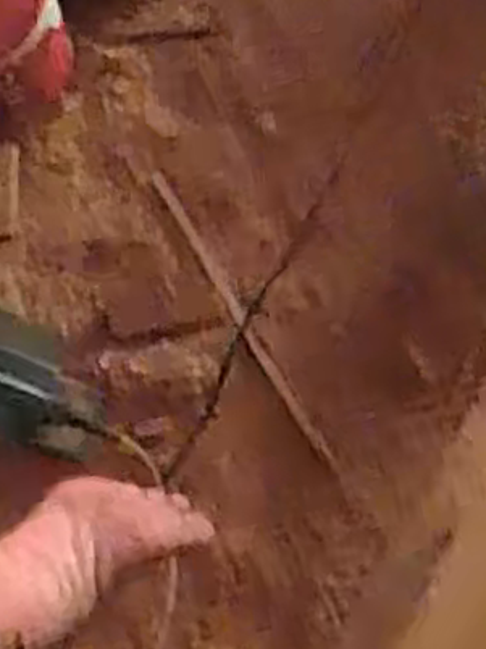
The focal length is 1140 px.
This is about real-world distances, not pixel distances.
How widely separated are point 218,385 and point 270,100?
39.2cm

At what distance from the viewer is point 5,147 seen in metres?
1.35

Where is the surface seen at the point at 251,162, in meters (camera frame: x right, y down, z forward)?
(0.009, -0.190, 1.332)

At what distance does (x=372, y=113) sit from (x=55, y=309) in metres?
0.42

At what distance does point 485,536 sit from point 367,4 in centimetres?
117.5

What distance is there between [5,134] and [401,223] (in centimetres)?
47.4

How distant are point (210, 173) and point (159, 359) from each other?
0.23 meters

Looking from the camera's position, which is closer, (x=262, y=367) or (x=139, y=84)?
(x=262, y=367)

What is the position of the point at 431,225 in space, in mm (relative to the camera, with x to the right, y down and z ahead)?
(213, -111, 1269)

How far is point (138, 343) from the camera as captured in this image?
130.1 cm

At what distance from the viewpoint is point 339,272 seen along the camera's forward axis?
51.31 inches

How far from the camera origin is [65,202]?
1367mm

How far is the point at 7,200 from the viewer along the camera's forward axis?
1363 millimetres

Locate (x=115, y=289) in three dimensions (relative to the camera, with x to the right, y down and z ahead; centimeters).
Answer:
(-14.4, -4.1, 132.3)

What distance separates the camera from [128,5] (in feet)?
4.62

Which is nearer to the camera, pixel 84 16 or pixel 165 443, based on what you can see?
pixel 165 443

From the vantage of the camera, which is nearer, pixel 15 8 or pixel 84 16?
pixel 15 8

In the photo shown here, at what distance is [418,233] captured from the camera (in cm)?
127.8

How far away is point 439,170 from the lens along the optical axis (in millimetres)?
1263

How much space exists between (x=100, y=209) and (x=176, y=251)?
0.360 feet

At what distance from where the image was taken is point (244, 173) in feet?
4.37
